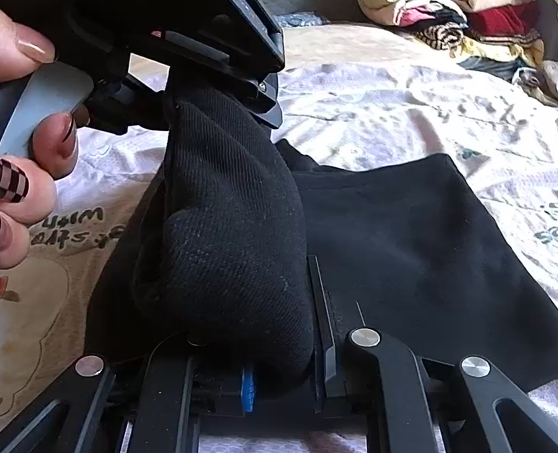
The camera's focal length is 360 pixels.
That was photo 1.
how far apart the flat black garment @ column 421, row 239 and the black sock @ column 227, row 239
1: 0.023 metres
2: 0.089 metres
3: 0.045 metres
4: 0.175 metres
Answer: 4
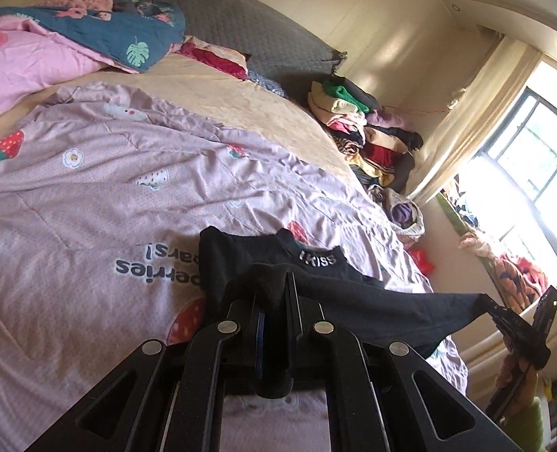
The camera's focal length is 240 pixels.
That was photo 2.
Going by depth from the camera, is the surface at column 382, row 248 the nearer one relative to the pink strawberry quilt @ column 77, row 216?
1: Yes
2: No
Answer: 2
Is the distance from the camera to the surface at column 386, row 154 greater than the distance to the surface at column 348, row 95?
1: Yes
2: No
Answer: 1
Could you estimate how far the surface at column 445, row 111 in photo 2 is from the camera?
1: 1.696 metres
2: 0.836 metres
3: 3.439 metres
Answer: 1
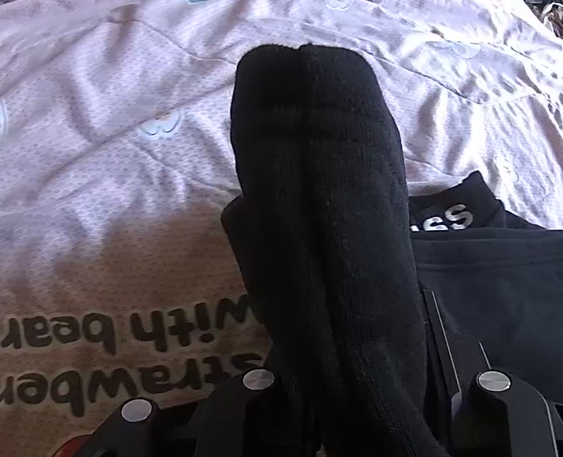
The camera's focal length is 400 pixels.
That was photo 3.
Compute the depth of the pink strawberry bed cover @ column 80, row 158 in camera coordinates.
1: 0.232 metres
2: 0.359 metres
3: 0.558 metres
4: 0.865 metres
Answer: 1
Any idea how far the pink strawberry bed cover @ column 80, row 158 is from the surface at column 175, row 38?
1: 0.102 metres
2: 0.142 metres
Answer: 2
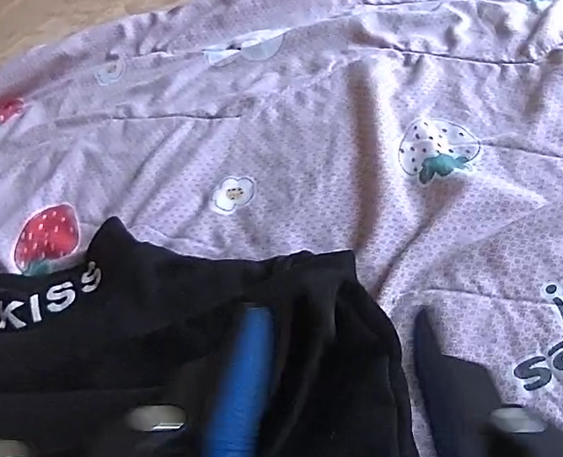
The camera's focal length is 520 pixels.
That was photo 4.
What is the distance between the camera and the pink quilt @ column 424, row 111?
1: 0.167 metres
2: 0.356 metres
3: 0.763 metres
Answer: 2
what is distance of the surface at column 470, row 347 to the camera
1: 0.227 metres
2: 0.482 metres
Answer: 1
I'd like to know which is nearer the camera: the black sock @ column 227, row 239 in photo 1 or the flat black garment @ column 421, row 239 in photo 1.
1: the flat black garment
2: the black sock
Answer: 2
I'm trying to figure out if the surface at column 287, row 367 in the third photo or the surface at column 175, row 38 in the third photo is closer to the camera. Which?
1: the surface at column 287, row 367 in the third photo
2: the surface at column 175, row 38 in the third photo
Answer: 1
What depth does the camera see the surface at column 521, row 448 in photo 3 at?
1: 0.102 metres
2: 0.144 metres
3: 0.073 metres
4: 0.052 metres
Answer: 4
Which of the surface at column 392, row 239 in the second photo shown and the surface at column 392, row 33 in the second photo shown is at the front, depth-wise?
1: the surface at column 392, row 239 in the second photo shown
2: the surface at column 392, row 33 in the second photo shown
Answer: 1
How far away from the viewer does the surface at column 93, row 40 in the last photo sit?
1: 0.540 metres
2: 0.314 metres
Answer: 1
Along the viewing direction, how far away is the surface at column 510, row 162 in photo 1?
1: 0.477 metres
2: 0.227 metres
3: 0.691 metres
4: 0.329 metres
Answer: 4
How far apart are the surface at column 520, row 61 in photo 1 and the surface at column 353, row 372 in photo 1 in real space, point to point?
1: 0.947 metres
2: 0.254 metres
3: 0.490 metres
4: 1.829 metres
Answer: 4
